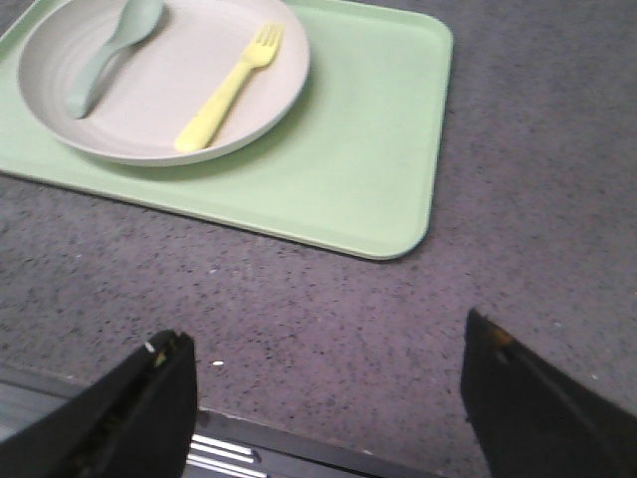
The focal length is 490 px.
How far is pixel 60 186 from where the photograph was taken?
0.354 metres

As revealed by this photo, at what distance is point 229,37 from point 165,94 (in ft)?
0.291

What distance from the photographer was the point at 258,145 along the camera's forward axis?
377 millimetres

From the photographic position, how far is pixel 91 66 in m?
0.401

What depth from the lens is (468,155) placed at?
0.379 m

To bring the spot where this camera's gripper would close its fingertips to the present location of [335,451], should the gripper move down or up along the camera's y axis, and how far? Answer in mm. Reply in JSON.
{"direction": "down", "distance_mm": 91}

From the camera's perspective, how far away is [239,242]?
33.3 centimetres

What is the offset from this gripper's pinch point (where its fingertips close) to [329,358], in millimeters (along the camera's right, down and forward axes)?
(6, 46, 175)

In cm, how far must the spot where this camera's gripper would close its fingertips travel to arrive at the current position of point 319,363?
18.0

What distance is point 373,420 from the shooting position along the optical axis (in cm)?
27.3

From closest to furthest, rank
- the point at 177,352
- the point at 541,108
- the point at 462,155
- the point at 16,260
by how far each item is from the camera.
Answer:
the point at 177,352 → the point at 16,260 → the point at 462,155 → the point at 541,108

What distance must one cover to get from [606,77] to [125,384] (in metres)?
0.476

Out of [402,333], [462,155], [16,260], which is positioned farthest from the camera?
[462,155]

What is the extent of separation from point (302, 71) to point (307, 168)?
0.083 m

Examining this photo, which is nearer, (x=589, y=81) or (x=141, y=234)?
(x=141, y=234)

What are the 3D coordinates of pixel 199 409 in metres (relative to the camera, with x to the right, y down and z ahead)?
(-0.064, 0.101, 0.274)

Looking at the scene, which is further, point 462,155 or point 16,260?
point 462,155

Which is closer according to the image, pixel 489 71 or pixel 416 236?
pixel 416 236

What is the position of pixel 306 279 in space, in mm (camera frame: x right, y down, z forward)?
(-6, 34, 319)

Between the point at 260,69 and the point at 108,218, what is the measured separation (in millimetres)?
181

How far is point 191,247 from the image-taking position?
33.0 centimetres

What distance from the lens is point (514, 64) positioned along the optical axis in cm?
43.9

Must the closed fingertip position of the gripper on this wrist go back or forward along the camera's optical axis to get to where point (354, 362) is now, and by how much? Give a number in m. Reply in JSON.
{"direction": "forward", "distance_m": 0.174}

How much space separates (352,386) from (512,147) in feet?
0.743

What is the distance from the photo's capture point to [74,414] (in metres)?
0.078

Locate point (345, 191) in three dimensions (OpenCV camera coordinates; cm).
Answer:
(2.2, -2.6, 35.5)

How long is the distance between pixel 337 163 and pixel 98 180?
0.174 m
